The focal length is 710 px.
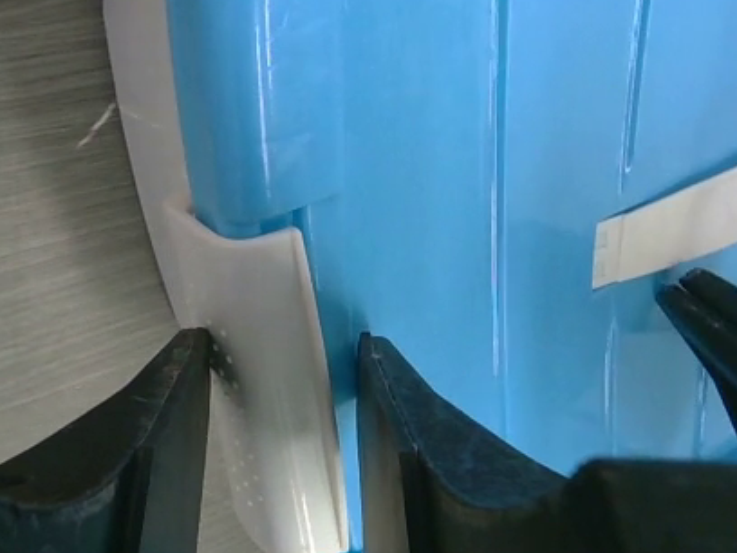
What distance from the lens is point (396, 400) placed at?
0.105m

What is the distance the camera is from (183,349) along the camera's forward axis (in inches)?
4.96

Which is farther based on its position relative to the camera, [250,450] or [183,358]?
[250,450]

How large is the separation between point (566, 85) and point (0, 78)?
0.204 metres

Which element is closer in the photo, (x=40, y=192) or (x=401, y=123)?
(x=401, y=123)

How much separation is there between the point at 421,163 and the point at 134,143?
0.554 feet

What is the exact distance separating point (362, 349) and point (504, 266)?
0.161 ft

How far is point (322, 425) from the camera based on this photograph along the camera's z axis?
0.141 metres

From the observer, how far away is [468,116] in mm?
146

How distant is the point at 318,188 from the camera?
0.125m

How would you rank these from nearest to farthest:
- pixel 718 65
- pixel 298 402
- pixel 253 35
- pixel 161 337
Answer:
pixel 253 35 → pixel 298 402 → pixel 718 65 → pixel 161 337

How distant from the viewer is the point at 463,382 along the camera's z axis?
0.171m

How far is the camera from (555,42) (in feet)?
0.493

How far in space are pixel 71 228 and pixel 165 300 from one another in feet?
0.183

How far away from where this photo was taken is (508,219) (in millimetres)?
162

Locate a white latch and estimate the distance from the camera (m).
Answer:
[253, 288], 0.127 m

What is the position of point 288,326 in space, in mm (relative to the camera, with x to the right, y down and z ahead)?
(-15, 9, 130)

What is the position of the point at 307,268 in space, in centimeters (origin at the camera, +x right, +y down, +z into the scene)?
(-1.1, -0.1, 12.9)
